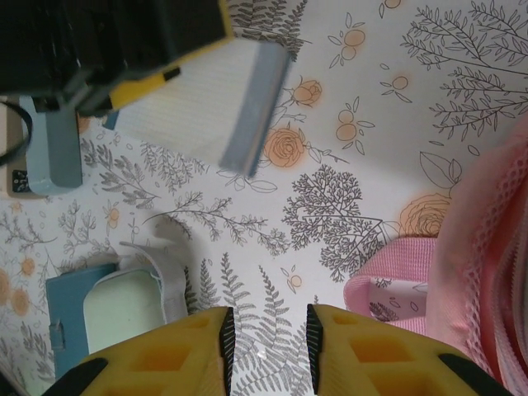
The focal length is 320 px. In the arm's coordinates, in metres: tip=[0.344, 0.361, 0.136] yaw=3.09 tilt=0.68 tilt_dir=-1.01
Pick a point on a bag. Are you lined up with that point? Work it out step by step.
Bag: pixel (472, 268)
Going straight down, the gripper lands at: (347, 271)
Offset right in the image ≈ 0.061 m
Offset up in the image ≈ 0.008 m
Image right, in the arm's axes = (cos(yaw), sin(yaw)) = (cos(3.09), sin(3.09)) = (-0.999, 0.052)
Image up, in the arm's axes = (-sin(yaw), cos(yaw)) = (-0.052, -0.999)
Move = offset right * image right + offset up * image up = 0.061 * (-0.999, 0.052) + 0.008 * (-0.052, -0.999) = (-0.061, -0.005) m
Goal = tip + move = (0.344, 0.361) + (-0.061, -0.005) = (0.283, 0.356) m
Length of the move = sqrt((-0.061)^2 + (-0.005)^2) = 0.061 m
Lined up (within 0.02 m)? 0.061 >= 0.02, so no
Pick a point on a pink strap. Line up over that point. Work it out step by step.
Pink strap: pixel (404, 260)
Going straight down, the gripper lands at: (347, 271)
Offset right in the image ≈ 0.033 m
Offset up in the image ≈ 0.008 m
Image right, in the arm's axes = (cos(yaw), sin(yaw)) = (cos(3.09), sin(3.09)) = (-0.999, 0.052)
Image up, in the arm's axes = (-sin(yaw), cos(yaw)) = (-0.052, -0.999)
Move = offset right * image right + offset up * image up = 0.033 * (-0.999, 0.052) + 0.008 * (-0.052, -0.999) = (-0.033, -0.006) m
Goal = tip + move = (0.344, 0.361) + (-0.033, -0.006) = (0.311, 0.355) m
Length of the move = sqrt((-0.033)^2 + (-0.006)^2) = 0.034 m
Lined up already (within 0.02 m)? 0.034 >= 0.02, so no
